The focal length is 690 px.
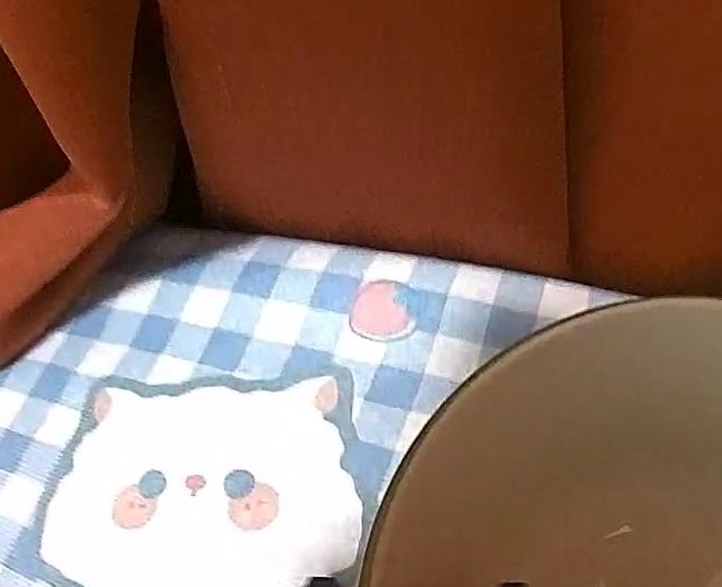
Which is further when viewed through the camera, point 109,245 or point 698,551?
point 109,245

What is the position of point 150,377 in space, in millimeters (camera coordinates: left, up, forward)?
(70, -26, 219)

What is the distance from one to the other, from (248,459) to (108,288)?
3.97 inches

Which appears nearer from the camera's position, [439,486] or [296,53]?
[439,486]

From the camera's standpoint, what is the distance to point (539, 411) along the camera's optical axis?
0.407 ft

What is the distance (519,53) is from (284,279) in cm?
11.5

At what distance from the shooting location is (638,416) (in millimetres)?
130

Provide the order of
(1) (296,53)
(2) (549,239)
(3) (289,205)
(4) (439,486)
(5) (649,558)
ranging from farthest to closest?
1. (3) (289,205)
2. (2) (549,239)
3. (1) (296,53)
4. (5) (649,558)
5. (4) (439,486)

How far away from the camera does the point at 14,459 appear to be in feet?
0.662

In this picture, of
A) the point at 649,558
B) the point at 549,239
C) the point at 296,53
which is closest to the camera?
the point at 649,558

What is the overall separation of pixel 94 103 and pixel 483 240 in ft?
0.418

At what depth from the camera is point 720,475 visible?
13.0 centimetres

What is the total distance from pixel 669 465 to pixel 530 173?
97mm

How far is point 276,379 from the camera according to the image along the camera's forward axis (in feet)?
0.694

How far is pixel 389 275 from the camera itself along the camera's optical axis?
0.234 metres

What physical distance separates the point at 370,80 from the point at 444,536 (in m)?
0.121

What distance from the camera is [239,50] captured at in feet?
0.579

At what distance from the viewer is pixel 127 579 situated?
169 millimetres

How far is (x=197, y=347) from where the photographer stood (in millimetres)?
224

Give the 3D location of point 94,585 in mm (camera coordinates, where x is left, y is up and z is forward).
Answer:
(76, -78, 168)

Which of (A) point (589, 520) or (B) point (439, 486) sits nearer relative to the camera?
(B) point (439, 486)

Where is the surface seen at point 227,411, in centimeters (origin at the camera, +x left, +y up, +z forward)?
(4.1, -3.5, 20.5)

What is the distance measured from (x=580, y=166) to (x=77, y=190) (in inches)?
5.70
